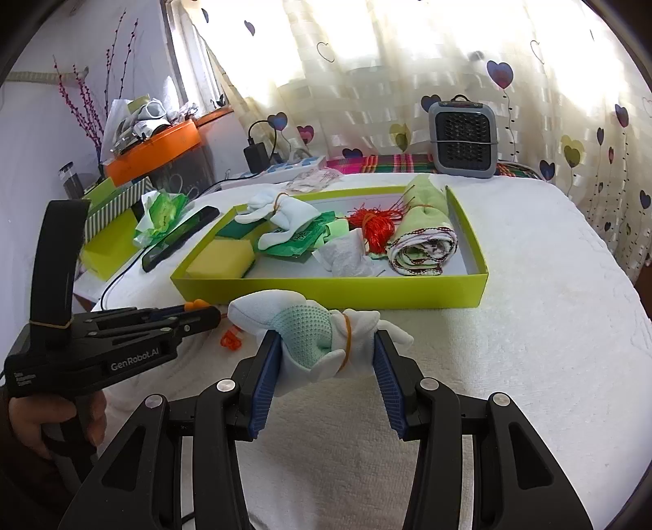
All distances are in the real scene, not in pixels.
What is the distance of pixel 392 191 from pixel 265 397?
250mm

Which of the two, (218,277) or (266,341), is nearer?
(266,341)

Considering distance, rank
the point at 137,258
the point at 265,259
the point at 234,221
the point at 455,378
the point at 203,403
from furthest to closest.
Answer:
the point at 137,258
the point at 234,221
the point at 265,259
the point at 455,378
the point at 203,403

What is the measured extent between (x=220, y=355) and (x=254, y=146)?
478mm

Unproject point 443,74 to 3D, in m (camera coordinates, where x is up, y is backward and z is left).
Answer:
(0.388, -0.332, -0.233)

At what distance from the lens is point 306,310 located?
116mm

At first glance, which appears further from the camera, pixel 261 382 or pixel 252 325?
pixel 252 325

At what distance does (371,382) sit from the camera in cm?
14.3

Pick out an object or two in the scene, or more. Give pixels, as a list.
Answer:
- rubber band (349,338)

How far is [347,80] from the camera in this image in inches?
16.34

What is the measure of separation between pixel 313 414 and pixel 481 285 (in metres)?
0.137

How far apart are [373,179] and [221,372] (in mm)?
353

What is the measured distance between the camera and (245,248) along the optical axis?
0.236m

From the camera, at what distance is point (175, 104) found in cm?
48.9

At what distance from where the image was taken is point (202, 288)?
212 mm

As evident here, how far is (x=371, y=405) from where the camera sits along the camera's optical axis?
0.131 metres

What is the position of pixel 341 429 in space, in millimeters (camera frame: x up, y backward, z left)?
(-88, -123, -10)

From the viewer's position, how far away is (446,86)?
13.73 inches
